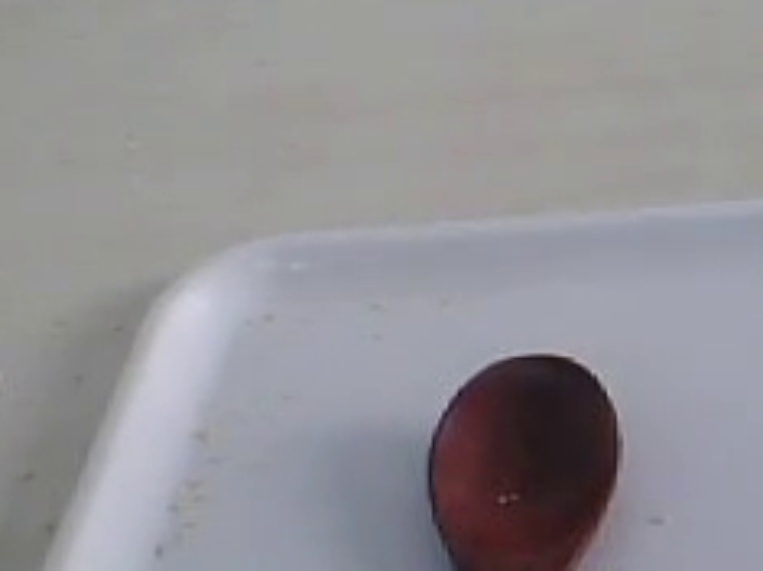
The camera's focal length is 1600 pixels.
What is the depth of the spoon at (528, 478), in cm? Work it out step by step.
Actual size ≈ 4.0 cm
Edge pixels: (433, 505), (618, 453)
Size in the image = √((618 − 433)² + (505 − 453)²) = 192 px
Distance = focal length × actual size / size in the image = 1600 × 4.0 / 192 = 33.3 cm
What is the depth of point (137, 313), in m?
0.41
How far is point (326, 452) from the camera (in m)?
0.36
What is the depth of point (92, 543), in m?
0.34
